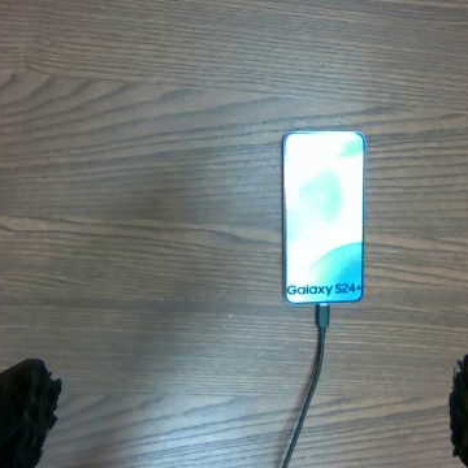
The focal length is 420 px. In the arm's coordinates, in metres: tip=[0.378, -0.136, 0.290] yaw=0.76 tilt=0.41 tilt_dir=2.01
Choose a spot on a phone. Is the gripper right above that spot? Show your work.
Phone: pixel (323, 154)
Going straight down, the gripper lands at: (213, 248)
Offset right in the image ≈ 0.098 m
Offset up in the image ≈ 0.087 m
Image right, in the arm's axes = (cos(yaw), sin(yaw)) = (cos(0.76), sin(0.76)) = (0.725, 0.689)
Image up, in the arm's axes = (-sin(yaw), cos(yaw)) = (-0.689, 0.725)
Move = offset right × image right + offset up × image up = 0.098 × (0.725, 0.689) + 0.087 × (-0.689, 0.725) = (0.011, 0.131) m
Target = tip + move = (0.378, -0.136) + (0.011, 0.131) = (0.389, -0.005) m
Length of the move = √(0.011² + 0.131²) = 0.131 m
Lined up (within 0.02 m)? 0.131 ≥ 0.02, so no
